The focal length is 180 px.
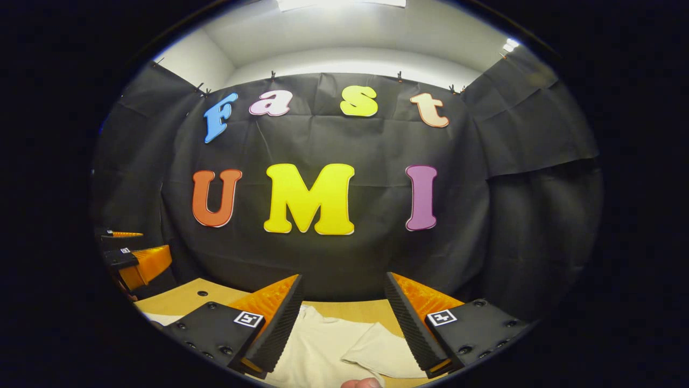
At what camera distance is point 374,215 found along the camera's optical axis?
643mm

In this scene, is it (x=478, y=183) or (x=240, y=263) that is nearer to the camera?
(x=240, y=263)

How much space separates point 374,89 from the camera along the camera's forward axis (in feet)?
2.49

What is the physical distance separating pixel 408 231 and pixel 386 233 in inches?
3.80

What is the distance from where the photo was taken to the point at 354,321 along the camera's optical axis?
0.45 metres

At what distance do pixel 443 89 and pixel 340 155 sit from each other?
0.95 meters

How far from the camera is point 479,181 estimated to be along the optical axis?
2.249ft

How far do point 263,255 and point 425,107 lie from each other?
1.14m

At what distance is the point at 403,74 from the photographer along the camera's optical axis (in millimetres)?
819

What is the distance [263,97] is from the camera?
2.265ft

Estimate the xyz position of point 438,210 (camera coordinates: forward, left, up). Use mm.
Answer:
(668, -404, -59)

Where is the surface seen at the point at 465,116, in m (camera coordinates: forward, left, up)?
(0.750, -0.737, 0.568)

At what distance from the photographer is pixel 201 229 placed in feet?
1.87

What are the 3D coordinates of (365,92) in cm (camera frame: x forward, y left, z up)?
(75.0, -10.6, 63.7)

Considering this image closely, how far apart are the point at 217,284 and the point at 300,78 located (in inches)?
51.68

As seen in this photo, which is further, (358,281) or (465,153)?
(465,153)

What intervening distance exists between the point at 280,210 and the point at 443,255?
728 mm

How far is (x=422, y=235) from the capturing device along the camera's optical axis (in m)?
0.65

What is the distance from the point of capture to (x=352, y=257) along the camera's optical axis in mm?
620

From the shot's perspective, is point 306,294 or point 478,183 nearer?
point 306,294

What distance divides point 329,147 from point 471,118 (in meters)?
0.92
